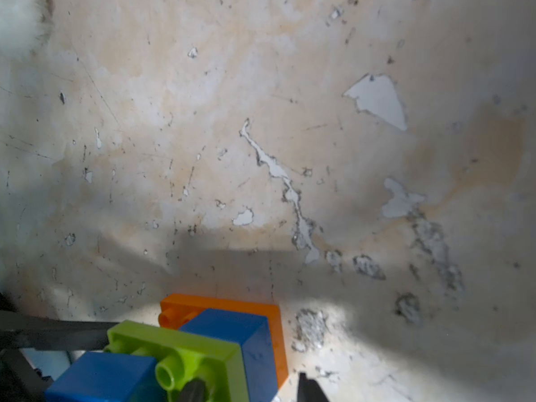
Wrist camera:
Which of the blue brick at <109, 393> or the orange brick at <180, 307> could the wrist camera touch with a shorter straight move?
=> the blue brick
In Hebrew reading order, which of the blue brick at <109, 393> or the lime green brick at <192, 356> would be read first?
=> the lime green brick
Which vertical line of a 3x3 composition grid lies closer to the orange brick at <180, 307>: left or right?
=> left
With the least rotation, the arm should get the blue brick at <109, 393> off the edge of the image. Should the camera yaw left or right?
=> right
